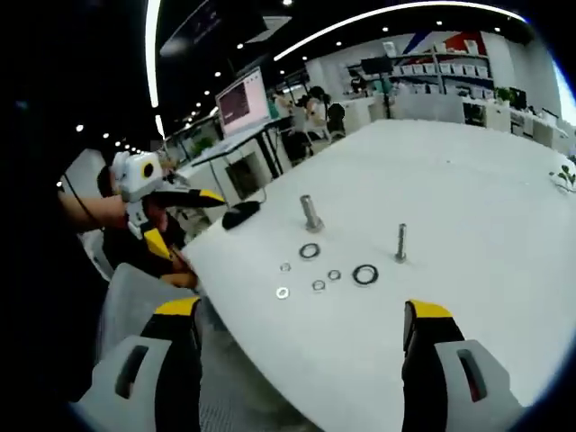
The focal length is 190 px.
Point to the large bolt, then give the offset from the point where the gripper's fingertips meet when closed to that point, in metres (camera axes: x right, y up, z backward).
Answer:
(310, 212), offset (0.025, 0.075, -0.205)

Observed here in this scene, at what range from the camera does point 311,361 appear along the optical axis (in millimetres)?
162

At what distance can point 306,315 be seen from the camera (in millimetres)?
210

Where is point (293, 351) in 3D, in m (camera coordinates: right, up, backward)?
(-0.001, -0.145, -0.176)

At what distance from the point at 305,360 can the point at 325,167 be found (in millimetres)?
485

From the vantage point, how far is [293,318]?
21.2 cm

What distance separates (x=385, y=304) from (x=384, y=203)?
0.660 feet

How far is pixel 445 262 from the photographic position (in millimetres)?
191

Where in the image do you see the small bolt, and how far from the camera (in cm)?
(401, 244), 22.2 cm

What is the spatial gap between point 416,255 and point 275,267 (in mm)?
210

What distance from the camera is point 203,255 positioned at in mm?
377

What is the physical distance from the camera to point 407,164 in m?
0.418

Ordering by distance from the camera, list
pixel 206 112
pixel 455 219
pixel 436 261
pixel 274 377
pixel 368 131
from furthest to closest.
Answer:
pixel 206 112, pixel 368 131, pixel 455 219, pixel 436 261, pixel 274 377

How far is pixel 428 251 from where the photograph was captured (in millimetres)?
216

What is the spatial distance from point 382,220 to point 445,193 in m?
0.155

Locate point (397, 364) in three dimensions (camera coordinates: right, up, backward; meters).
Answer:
(0.102, -0.143, -0.127)

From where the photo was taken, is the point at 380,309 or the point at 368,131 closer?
the point at 380,309

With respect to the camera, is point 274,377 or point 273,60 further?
point 273,60

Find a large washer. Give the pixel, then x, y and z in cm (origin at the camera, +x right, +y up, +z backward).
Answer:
[364,274], at (9.2, -7.1, -23.0)

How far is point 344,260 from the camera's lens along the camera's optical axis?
26.2 centimetres
